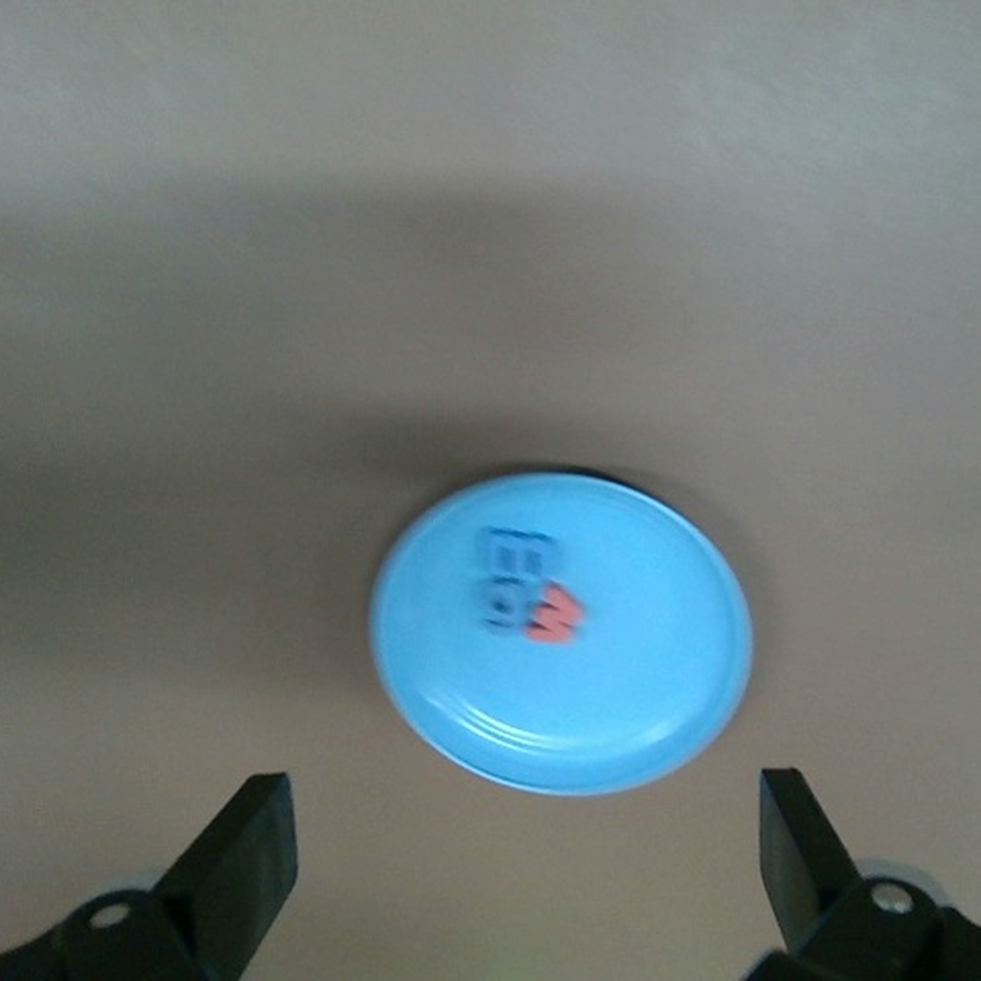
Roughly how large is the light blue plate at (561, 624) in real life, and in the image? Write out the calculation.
Physical span ≈ 19.7 cm
Edges: (372, 633), (749, 633)
Apparent span = 749 - 372 = 377 px
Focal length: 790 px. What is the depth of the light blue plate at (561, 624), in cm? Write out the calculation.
Distance = focal length * physical span / apparent span = 790 * 19.7 / 377 = 41.3 cm
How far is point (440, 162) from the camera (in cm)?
35.4
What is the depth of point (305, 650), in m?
0.46
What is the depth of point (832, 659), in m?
0.43
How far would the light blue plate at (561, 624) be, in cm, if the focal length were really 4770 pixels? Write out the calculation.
Distance = focal length * physical span / apparent span = 4770 * 19.7 / 377 = 249.3 cm
